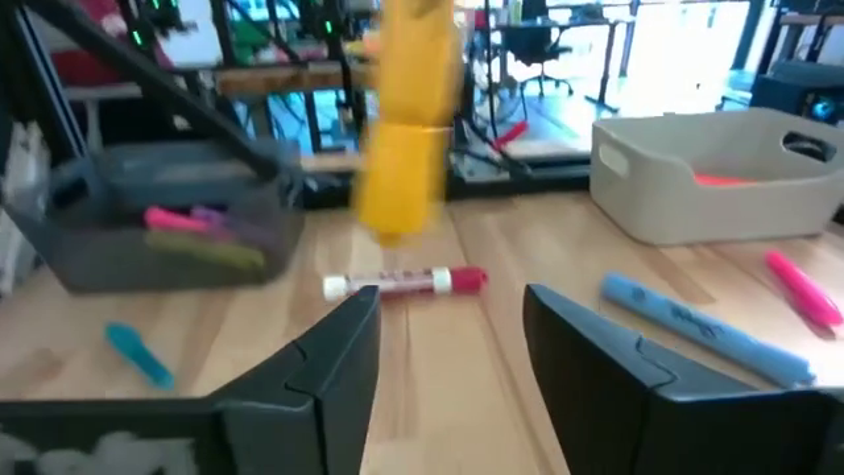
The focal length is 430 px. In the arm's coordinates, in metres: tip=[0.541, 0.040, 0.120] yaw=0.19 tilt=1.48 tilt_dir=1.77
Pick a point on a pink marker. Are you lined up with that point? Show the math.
Pink marker: pixel (813, 304)
Going straight down, the gripper lands: below the picture
Offset right in the picture ≈ 0.246 m
Offset up in the picture ≈ 0.147 m
Picture right, in the arm's axes = (cos(yaw), sin(yaw)) = (cos(0.19), sin(0.19)) = (0.982, 0.189)
Picture up, in the arm's axes = (-sin(yaw), cos(yaw)) = (-0.189, 0.982)
Move = offset right · picture right + offset up · picture up = 0.246 · (0.982, 0.189) + 0.147 · (-0.189, 0.982) = (0.214, 0.191) m
Target = tip + move = (0.541, 0.040) + (0.214, 0.191) = (0.755, 0.231) m
Length of the move = √(0.214² + 0.191²) = 0.287 m
Lined up (within 0.02 m)? 0.287 ≥ 0.02, so no
